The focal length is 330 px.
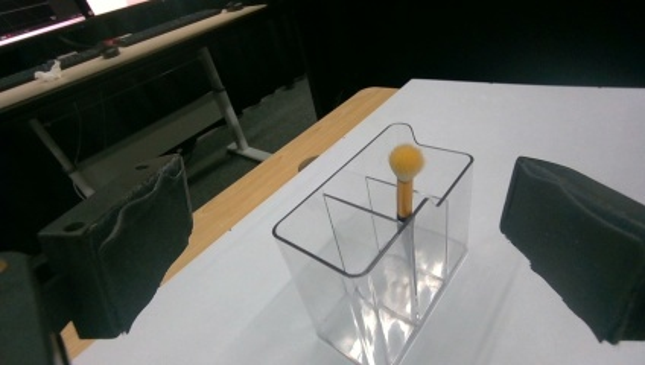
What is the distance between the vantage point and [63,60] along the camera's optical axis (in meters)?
1.097

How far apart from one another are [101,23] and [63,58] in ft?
0.812

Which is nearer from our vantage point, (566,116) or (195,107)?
(566,116)

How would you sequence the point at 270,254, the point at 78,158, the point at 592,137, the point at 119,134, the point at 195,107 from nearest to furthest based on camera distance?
the point at 270,254 < the point at 592,137 < the point at 78,158 < the point at 119,134 < the point at 195,107

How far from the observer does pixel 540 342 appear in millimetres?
198

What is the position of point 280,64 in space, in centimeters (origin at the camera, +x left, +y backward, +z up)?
(31.7, -249.3, 89.3)

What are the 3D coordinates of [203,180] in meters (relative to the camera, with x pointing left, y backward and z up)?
(0.651, -1.798, 0.014)

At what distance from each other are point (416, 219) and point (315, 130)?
1.286 ft

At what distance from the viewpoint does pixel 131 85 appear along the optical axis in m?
1.479

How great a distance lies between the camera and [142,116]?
1.544m

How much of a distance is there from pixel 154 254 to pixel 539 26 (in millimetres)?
925

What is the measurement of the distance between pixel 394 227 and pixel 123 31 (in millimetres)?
1709

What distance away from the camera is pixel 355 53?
1211 millimetres

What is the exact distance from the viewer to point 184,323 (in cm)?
26.6

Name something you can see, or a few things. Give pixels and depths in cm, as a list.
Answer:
- brush [405,183]: 13.7 cm

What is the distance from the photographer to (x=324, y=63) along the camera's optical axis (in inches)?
54.61

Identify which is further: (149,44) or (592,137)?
(149,44)

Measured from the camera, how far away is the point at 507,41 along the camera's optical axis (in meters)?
0.804
